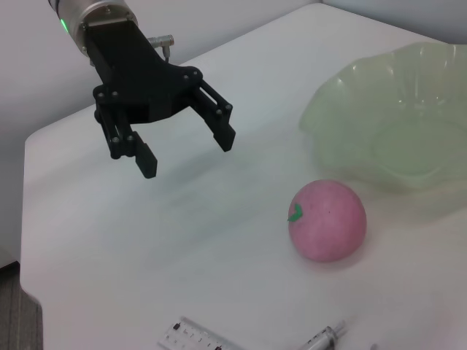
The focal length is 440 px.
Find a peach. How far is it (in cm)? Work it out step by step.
Pixel: (327, 221)
Edge pixels: (327, 180), (327, 262)
Apparent span = 262 - 180 = 82 px
Real span ≈ 6.6 cm
Depth = focal length * real span / apparent span = 440 * 6.6 / 82 = 35.4 cm
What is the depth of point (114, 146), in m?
0.333
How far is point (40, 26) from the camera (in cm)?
71.4
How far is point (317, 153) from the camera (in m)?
0.414
